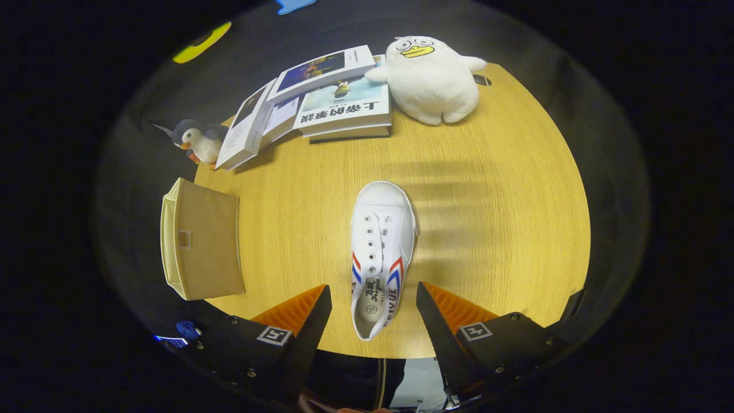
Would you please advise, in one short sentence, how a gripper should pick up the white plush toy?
Close the jaws gently around its soft body and lift it slowly.
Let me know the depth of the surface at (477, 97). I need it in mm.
Around 206 millimeters.
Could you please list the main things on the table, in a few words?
Shoe, books, two plush toys, beige box
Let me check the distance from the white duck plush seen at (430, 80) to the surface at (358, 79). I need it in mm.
Around 149 millimeters.
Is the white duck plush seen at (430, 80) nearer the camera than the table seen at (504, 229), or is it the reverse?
The white duck plush.
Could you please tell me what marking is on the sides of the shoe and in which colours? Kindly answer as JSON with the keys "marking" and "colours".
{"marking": "stripes", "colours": ["red", "blue"]}
